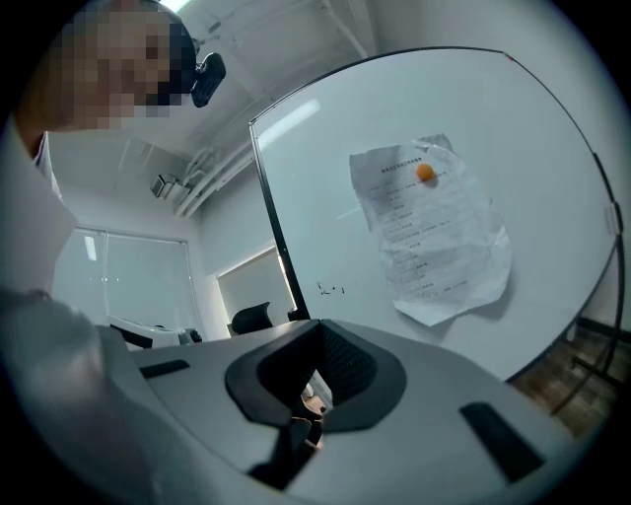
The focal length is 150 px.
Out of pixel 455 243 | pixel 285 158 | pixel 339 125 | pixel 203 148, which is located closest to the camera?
pixel 455 243

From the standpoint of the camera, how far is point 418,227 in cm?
20.1

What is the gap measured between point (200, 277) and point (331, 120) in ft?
8.43

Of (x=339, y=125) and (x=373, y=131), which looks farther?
(x=339, y=125)

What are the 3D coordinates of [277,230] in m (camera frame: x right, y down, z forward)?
(-0.082, -0.041, 0.295)

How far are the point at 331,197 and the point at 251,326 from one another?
0.85m

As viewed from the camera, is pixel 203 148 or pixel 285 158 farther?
pixel 203 148

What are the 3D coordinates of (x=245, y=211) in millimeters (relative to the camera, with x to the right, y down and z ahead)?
(-984, -523, 1861)

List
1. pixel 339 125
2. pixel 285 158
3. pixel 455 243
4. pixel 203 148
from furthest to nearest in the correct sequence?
pixel 203 148 > pixel 285 158 > pixel 339 125 > pixel 455 243

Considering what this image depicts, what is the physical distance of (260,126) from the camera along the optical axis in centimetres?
34.9

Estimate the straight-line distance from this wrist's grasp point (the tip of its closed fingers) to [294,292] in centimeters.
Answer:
17.3

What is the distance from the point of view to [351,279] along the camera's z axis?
23.6 centimetres

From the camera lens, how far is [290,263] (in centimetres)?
27.9

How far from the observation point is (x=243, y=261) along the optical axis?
6.278ft

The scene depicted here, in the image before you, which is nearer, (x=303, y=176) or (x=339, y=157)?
(x=339, y=157)

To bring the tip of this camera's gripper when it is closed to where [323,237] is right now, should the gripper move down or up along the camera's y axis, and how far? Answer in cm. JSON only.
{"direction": "up", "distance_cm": 7.6}

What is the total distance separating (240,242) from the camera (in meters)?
1.87

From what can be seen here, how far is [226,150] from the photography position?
1.97 m

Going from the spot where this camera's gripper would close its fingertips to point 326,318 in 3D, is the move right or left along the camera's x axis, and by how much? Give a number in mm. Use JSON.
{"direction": "right", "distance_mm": 22}

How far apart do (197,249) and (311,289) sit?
2.63 m

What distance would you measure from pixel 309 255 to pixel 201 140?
113.40 inches

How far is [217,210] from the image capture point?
205.9cm

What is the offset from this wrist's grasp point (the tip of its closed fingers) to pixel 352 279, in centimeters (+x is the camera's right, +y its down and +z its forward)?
(6.3, -0.6, 12.9)

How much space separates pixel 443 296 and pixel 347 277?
154mm

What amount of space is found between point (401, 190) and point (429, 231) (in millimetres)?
77

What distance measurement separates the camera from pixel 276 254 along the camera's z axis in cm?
178.6

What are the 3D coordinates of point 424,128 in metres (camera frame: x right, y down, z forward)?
(0.200, -0.228, 0.197)
